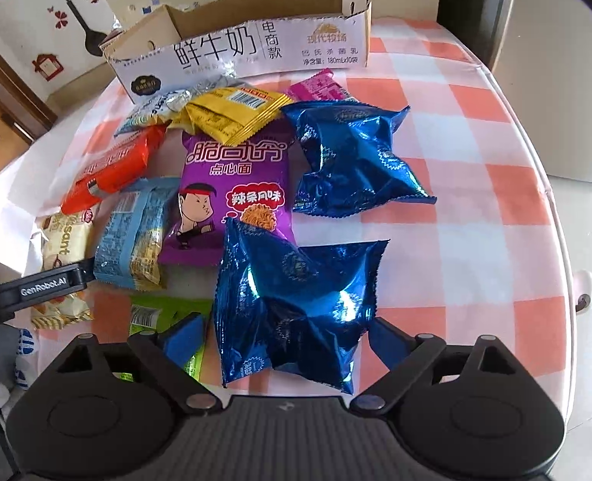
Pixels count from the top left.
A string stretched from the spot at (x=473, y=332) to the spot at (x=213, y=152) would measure 8 inches.
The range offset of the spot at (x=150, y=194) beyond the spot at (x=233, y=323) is 3 inches.
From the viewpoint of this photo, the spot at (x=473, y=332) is 6 inches away.
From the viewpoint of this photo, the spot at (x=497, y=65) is 11 inches away.
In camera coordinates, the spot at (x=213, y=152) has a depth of 7 inches.
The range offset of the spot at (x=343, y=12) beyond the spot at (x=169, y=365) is 10 inches.
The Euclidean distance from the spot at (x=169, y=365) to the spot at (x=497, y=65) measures 19 inches.
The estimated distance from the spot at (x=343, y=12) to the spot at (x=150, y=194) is 15 inches.
